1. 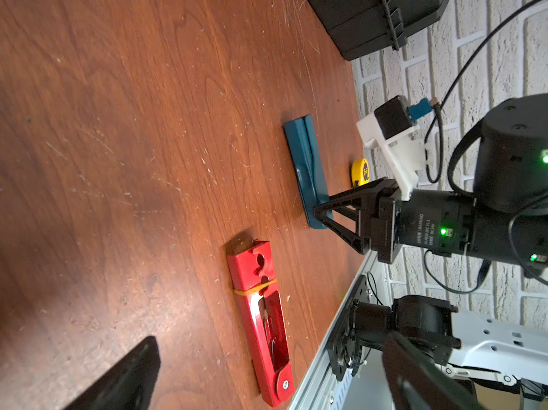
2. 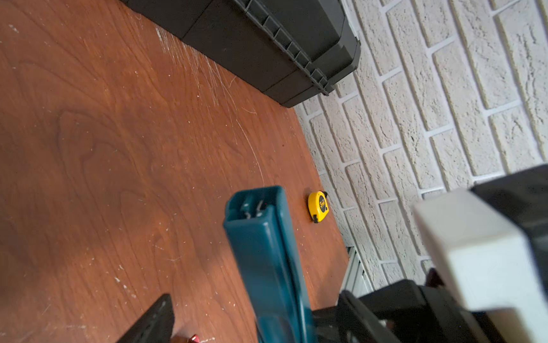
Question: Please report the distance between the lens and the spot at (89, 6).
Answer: 0.211 meters

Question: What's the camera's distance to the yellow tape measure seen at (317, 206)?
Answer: 0.459 meters

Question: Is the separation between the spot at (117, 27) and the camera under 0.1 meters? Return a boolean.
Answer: false

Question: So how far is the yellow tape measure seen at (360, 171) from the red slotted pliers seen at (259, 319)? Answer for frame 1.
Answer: 0.361 meters

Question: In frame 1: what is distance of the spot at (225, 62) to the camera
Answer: 0.221 meters

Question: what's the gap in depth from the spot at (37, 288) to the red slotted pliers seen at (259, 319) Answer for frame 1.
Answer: 0.095 meters

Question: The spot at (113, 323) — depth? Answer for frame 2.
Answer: 0.155 meters

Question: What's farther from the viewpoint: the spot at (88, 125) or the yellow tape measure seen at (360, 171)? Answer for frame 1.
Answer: the yellow tape measure seen at (360, 171)

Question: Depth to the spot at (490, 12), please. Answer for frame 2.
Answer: 0.416 meters

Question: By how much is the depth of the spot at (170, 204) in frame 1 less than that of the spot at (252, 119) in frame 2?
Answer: 0.227 meters

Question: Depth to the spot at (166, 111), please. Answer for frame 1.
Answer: 0.170 meters

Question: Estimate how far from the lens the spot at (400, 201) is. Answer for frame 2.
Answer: 0.558 meters

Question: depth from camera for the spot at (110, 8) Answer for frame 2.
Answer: 0.231 meters

